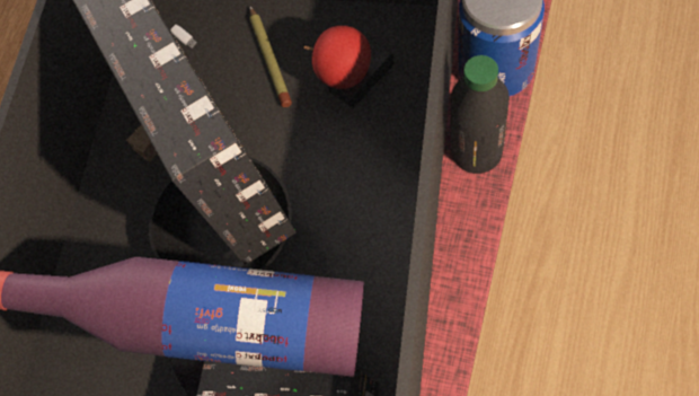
The distance of the spot at pixel (619, 181) from the jar at (502, 23) is about 874 millimeters.
Between the jar at (502, 23) and the bottle at (198, 311), the one more in the foreground is the bottle.
The spot at pixel (221, 243) appears at a camera distance of 879 millimeters.
The cube at (142, 143) has a depth from the camera of 912 millimeters.
The z-distance from the camera to the spot at pixel (385, 60) is 922 millimeters.
The distance from the camera to the spot at pixel (348, 176) is 898 millimeters.
Between the cube at (142, 143) and the bottle at (198, 311), the distance is 317 millimeters.
The camera's distance to the spot at pixel (193, 12) comes out to 1006 millimeters.
